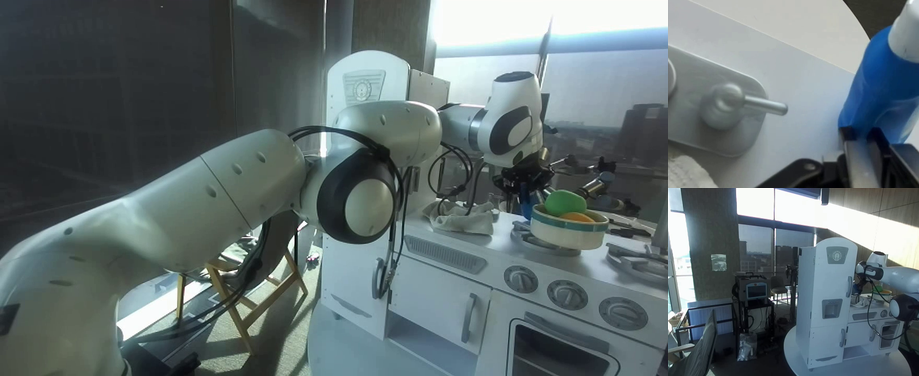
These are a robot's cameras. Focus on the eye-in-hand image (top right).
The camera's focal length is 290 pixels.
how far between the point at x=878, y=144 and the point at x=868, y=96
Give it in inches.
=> 1.1 in
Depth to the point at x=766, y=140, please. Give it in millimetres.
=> 215 mm
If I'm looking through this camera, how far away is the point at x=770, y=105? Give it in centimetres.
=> 15.8 cm
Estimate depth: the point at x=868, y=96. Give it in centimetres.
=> 14.0 cm
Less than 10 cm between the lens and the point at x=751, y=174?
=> no
